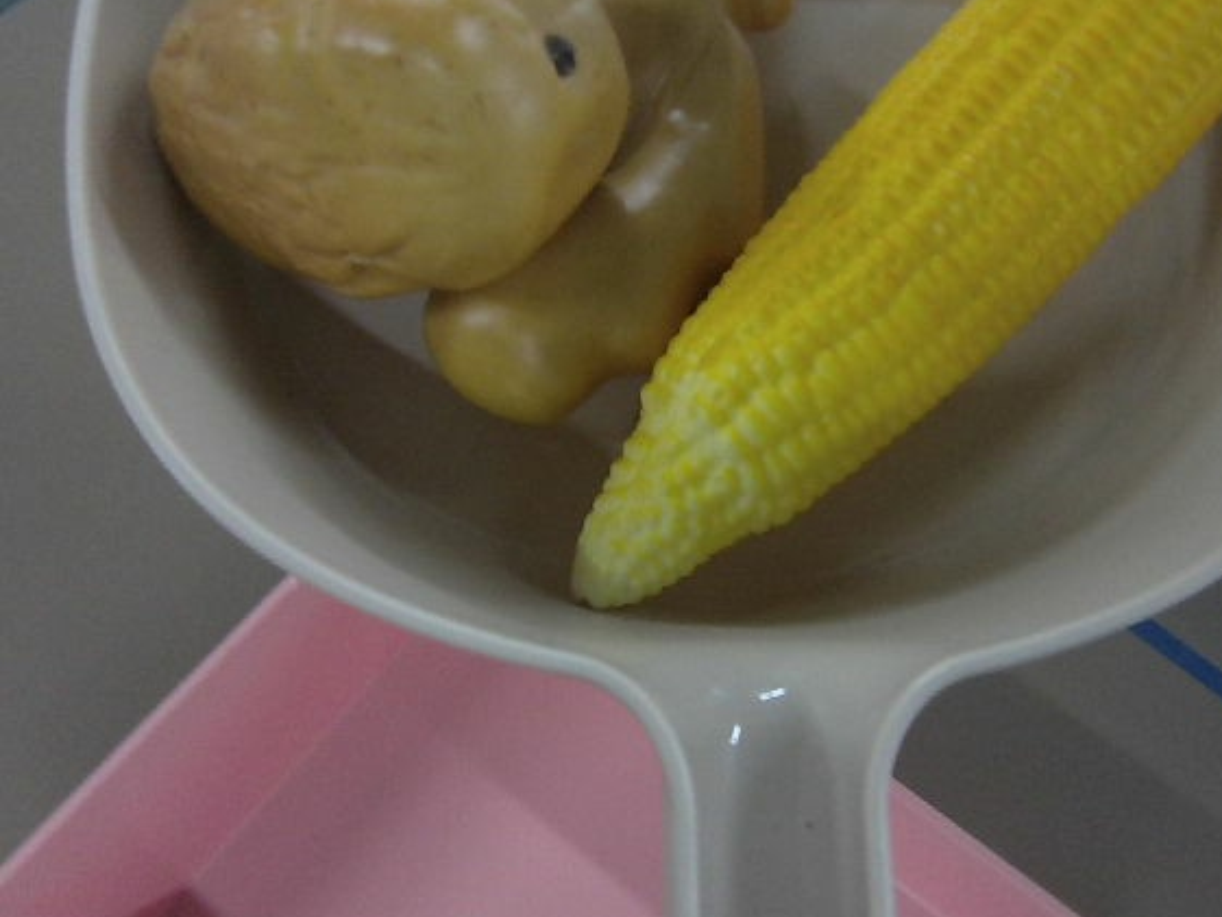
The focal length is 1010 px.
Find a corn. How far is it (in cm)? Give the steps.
Pixel: (1116, 35)
Edges: (834, 147), (1022, 326)
Size in pixels = √((1022 − 834)² + (326 − 147)²) = 260 px
Real size ≈ 4.5 cm
Distance from the camera = focal length × real size ÷ size in pixels = 1010 × 4.5 ÷ 260 = 17.5 cm
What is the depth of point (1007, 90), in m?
0.164
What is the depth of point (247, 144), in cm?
15.2
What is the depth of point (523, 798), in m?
0.383
